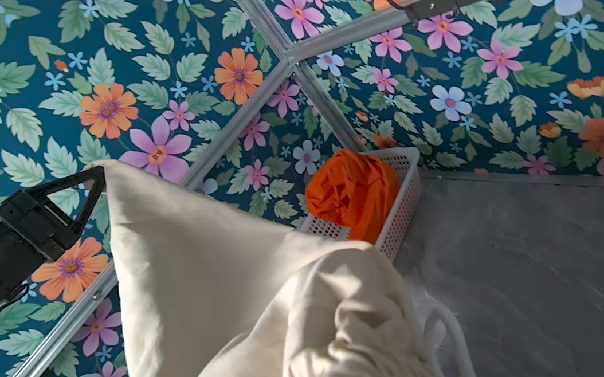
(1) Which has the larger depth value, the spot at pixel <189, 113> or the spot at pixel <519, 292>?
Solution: spot at pixel <189, 113>
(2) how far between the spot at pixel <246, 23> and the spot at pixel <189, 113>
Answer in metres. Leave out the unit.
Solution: 0.246
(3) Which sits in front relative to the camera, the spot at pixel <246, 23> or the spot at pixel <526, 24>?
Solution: spot at pixel <526, 24>
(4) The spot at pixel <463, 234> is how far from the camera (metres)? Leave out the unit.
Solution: 0.768
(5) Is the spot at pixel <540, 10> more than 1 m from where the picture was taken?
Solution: no
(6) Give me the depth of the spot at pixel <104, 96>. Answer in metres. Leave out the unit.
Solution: 0.772
